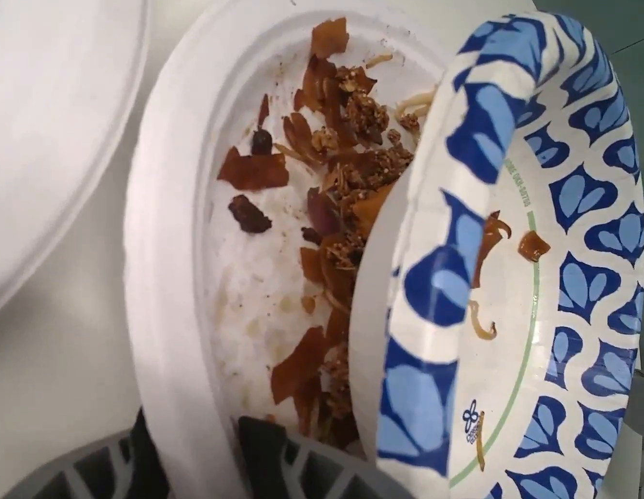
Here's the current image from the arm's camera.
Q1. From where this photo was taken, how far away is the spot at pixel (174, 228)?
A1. 11cm.

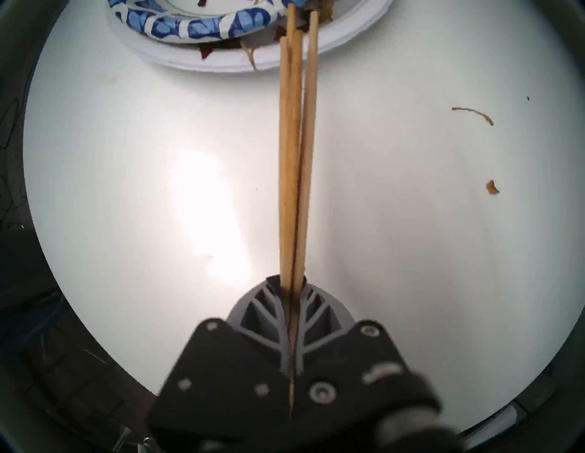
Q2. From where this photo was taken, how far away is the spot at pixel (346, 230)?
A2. 17cm.

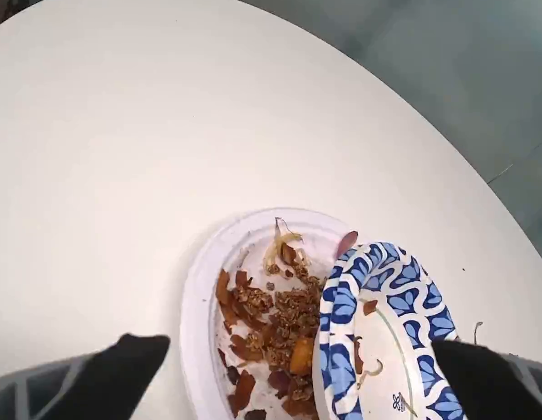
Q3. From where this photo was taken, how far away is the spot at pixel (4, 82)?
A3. 29cm.

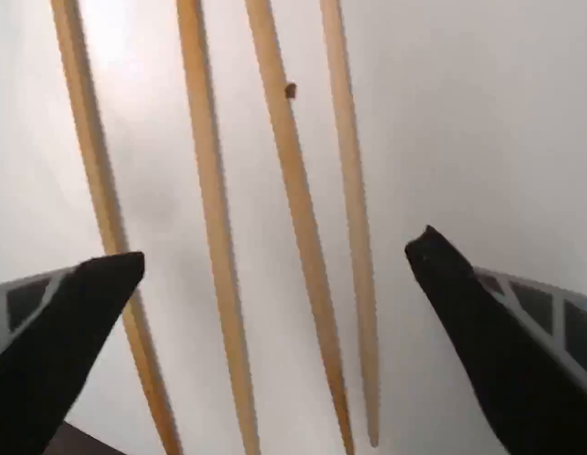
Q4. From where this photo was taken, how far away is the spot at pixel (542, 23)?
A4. 14cm.

